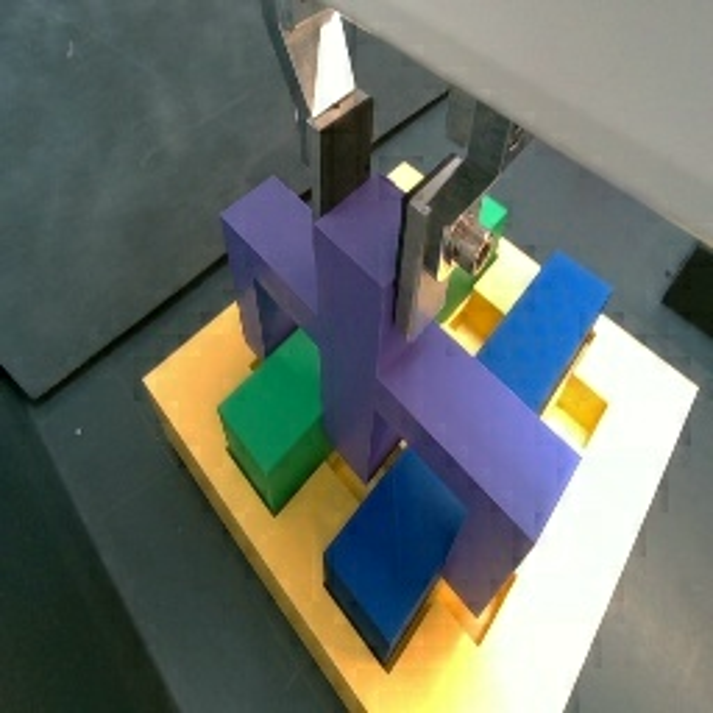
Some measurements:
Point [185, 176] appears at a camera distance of 13 inches.
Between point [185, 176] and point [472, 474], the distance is 11 inches.
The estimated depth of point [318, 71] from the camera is 5 inches.
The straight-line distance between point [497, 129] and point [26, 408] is 13 inches.
